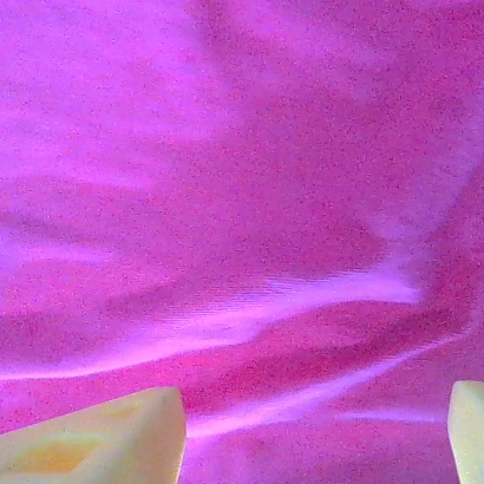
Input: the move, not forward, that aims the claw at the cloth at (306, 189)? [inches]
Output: 0.1 left, 1.1 up
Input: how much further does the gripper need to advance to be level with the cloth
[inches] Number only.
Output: 2.1
